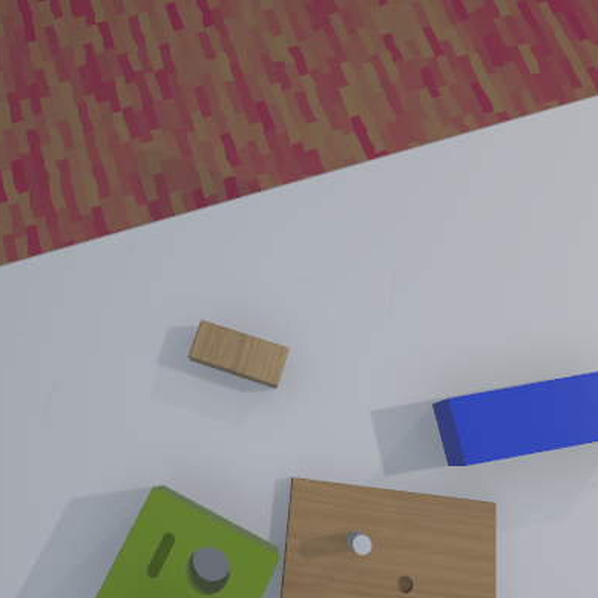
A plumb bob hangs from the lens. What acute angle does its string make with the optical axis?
About 16°

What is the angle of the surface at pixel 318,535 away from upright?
About 90°

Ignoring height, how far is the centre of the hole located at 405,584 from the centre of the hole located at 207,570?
About 11.1 centimetres

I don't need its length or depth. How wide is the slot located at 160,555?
About 0.7 centimetres

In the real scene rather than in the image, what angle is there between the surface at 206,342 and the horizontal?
About 0°

